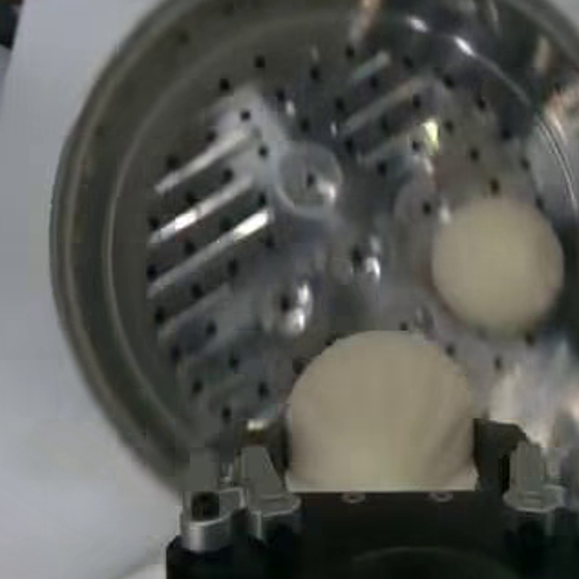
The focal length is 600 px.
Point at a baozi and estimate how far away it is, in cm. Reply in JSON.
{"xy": [499, 267], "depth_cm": 31.4}
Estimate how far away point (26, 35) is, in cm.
47.6
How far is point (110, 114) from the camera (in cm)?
28.8
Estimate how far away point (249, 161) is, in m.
0.35
